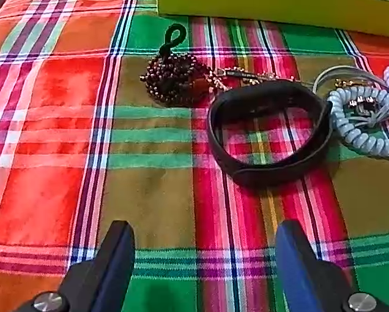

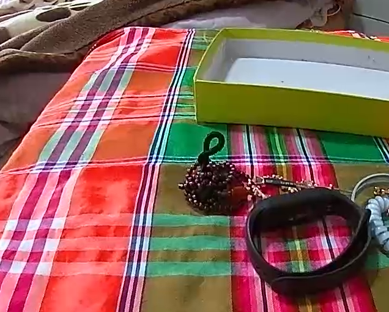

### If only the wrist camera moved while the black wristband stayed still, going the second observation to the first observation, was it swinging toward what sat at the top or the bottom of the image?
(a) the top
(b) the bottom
b

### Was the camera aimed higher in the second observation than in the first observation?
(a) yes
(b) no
a

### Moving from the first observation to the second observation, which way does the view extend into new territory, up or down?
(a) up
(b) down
a

